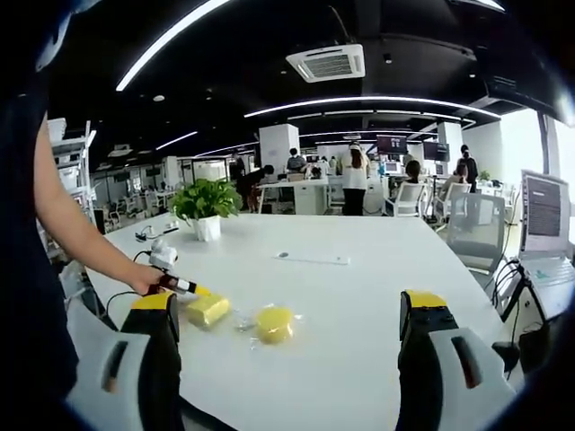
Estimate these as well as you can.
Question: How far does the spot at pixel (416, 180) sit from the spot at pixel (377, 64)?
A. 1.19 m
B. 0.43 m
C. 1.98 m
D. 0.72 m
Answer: C

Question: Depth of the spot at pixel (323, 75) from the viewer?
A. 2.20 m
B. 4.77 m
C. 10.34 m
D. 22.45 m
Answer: A

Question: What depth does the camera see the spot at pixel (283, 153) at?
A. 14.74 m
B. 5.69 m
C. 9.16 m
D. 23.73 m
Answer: B

